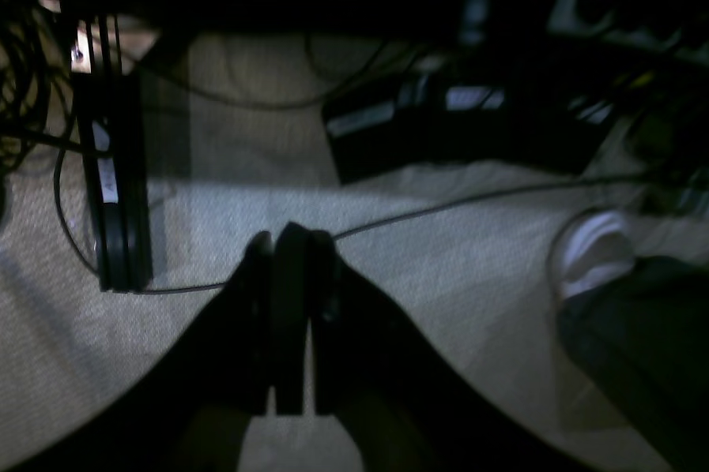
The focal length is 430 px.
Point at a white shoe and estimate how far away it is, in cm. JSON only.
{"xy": [593, 252], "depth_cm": 61.1}
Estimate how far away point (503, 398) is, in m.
0.769
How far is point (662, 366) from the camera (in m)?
0.531
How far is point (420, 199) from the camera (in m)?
0.605
